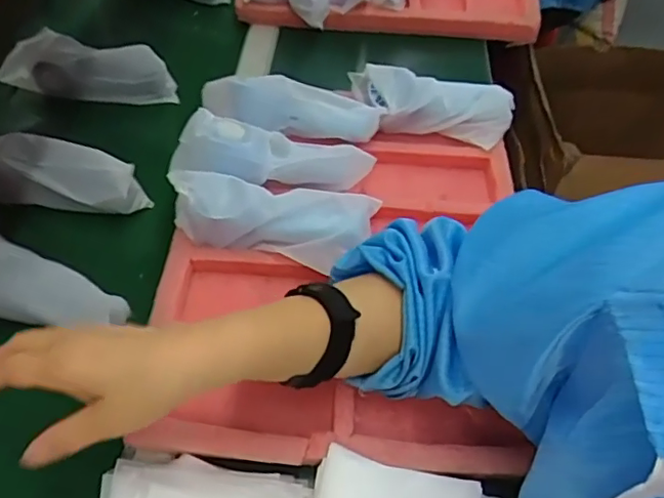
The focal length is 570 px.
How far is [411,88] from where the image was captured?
626 millimetres

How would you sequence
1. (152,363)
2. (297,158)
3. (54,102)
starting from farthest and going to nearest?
(54,102), (297,158), (152,363)

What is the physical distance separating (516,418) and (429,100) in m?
0.370

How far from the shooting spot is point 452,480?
0.417m

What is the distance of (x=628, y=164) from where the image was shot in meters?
1.092

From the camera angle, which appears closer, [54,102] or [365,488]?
[365,488]

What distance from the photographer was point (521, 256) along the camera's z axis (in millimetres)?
347

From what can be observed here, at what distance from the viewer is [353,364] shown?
431 millimetres

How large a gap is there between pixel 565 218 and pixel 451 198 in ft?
0.823

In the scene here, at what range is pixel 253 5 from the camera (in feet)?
2.629

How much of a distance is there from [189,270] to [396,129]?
28.7cm

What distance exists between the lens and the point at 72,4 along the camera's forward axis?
0.987 meters

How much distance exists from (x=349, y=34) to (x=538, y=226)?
23.09 inches

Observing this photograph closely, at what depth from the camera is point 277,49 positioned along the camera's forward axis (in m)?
0.876

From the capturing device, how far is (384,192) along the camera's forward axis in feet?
1.947

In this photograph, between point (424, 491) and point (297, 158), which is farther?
point (297, 158)

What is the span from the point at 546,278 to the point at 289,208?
262 millimetres

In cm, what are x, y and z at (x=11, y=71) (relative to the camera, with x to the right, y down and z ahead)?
(-39.3, -21.8, 70.4)

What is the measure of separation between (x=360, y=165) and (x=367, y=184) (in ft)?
0.134

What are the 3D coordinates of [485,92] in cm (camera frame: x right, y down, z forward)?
(17.3, -17.7, 64.8)

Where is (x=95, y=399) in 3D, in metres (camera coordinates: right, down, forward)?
(-0.140, 0.089, 0.340)

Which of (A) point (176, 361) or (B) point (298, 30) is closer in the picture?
(A) point (176, 361)

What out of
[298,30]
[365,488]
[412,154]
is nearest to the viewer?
[365,488]
